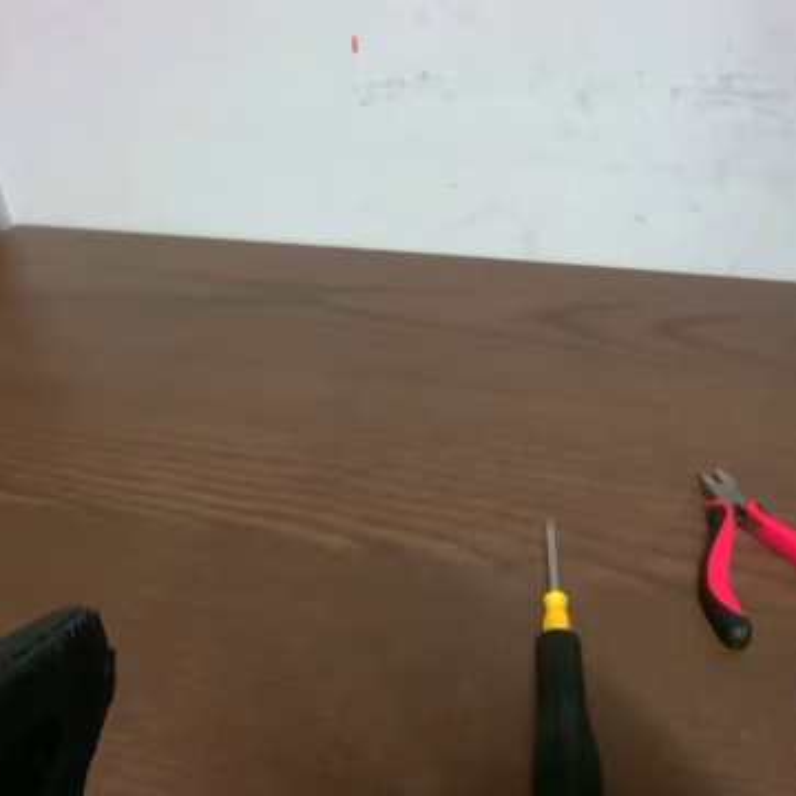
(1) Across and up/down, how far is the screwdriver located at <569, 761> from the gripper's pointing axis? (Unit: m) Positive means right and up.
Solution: [+0.036, -0.144]
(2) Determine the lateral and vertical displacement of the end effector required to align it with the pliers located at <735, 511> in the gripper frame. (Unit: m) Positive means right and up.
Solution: [+0.134, -0.132]
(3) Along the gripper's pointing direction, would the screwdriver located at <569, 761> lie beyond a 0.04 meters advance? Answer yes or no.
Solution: Yes
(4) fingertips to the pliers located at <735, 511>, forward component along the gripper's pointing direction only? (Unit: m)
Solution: 0.221
